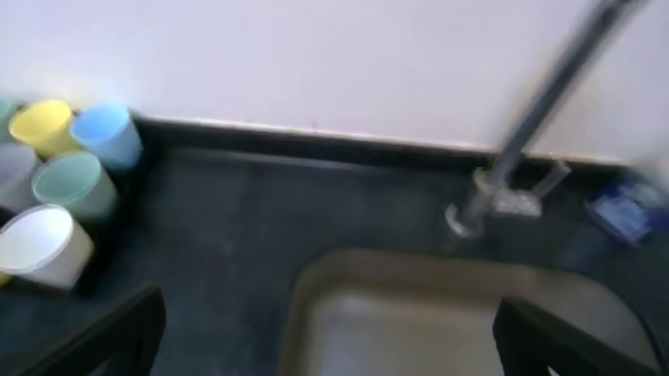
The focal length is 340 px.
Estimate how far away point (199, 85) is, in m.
0.451
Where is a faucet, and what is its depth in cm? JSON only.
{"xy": [465, 215], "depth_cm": 45.4}
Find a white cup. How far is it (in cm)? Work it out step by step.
Location: (45, 240)
Endpoints: (35, 280), (56, 205)
Apparent size = sqrt((56 - 35)**2 + (280 - 205)**2) = 78 px
Physical size ~ 8.2 cm
Distance from the camera = focal length * physical size / apparent size = 340 * 8.2 / 78 = 35.7 cm
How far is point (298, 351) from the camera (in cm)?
39.0
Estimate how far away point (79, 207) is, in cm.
39.9
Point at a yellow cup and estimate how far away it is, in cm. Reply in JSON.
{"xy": [40, 124], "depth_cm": 46.1}
